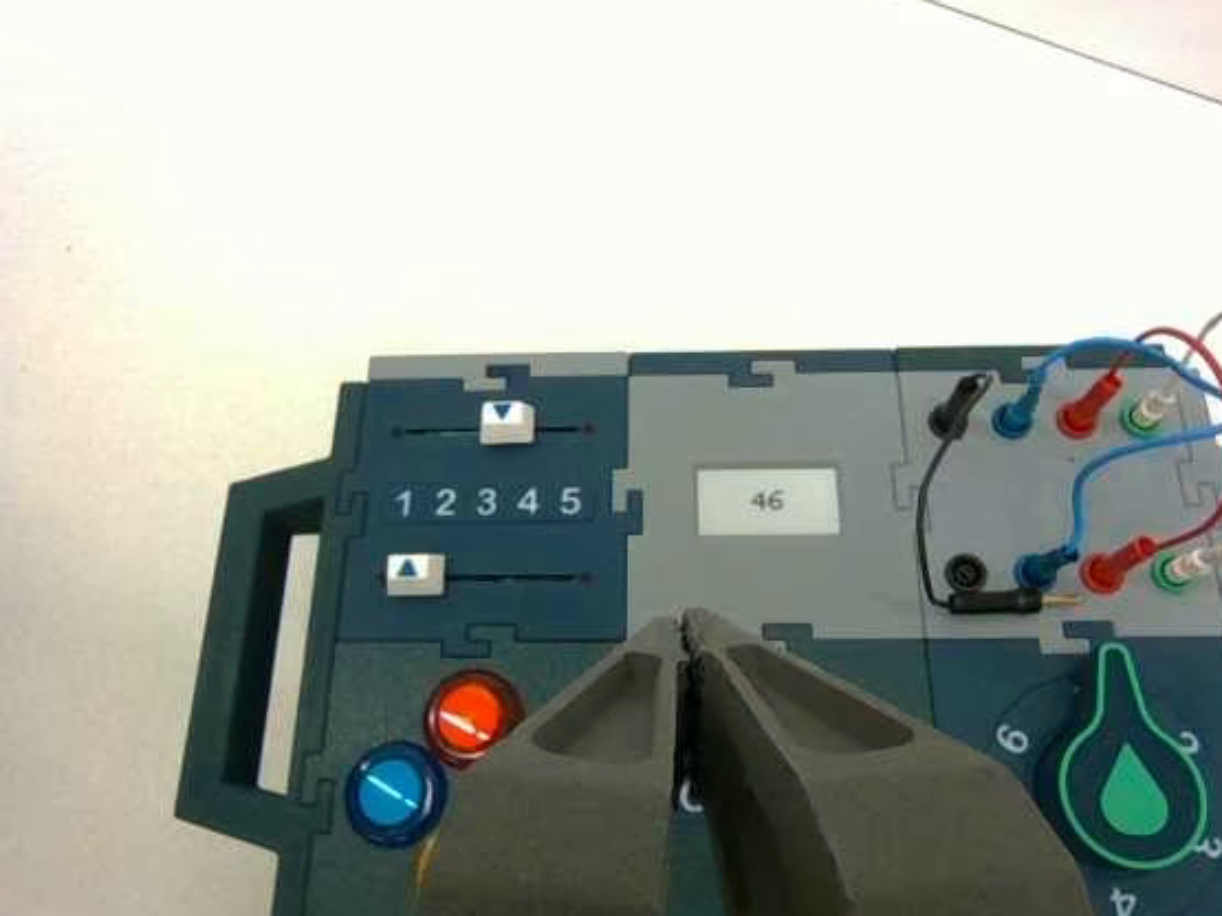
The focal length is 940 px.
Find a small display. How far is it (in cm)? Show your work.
Pixel: (769, 503)
Edges: (696, 502), (837, 502)
Size in the image = 837 - 696 = 141 px
Physical size ≈ 4.9 cm
Depth = focal length * physical size / size in the image = 940 * 4.9 / 141 = 32.7 cm
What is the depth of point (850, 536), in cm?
32.4
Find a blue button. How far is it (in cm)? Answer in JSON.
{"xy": [393, 795], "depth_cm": 29.1}
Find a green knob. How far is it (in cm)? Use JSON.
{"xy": [1135, 780], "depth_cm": 27.0}
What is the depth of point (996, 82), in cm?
49.7
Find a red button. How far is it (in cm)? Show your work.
Pixel: (474, 714)
Edges: (433, 750), (505, 679)
Size in the image = sqrt((505 - 433)^2 + (750 - 679)^2) = 101 px
Physical size ≈ 3.1 cm
Depth = focal length * physical size / size in the image = 940 * 3.1 / 101 = 28.9 cm
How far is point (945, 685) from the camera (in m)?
0.30
